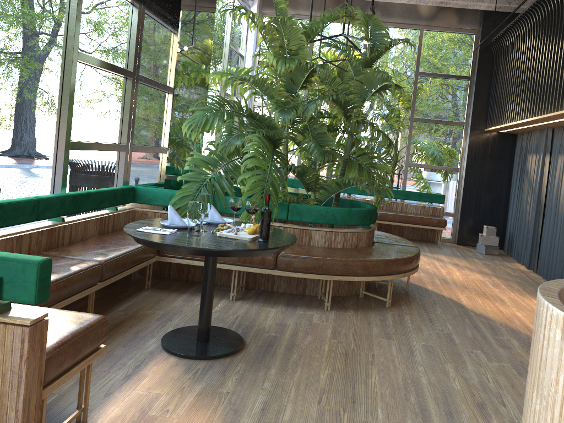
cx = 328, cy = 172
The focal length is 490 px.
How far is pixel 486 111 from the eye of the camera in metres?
8.45

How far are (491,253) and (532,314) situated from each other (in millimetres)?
3202

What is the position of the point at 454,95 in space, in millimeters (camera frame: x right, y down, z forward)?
(2242, -1368, 8707)

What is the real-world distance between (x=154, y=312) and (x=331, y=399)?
1722mm

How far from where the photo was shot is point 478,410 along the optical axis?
2.73 m

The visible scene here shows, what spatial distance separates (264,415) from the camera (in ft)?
8.02

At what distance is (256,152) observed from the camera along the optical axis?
175 inches

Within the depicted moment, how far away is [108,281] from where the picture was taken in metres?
3.36

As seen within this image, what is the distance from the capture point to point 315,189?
16.8 feet

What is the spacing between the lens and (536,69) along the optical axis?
6308 millimetres

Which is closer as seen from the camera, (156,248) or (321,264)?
(156,248)

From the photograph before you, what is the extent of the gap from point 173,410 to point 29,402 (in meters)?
0.79

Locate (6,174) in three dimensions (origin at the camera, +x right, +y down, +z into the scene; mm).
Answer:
(-2130, 16, 3237)

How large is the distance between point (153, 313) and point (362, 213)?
6.72 ft

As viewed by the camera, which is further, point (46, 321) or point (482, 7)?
point (482, 7)

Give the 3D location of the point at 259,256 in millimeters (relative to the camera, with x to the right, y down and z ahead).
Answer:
(-576, 707, 4091)

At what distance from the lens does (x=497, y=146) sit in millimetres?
8459

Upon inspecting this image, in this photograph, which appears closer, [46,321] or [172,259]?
[46,321]

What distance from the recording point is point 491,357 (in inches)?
138

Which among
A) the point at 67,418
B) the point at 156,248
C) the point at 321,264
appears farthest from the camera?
the point at 321,264

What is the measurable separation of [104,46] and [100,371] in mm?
2763

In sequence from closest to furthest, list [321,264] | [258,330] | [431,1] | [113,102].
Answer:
[258,330], [321,264], [113,102], [431,1]

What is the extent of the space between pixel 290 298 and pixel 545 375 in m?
3.78
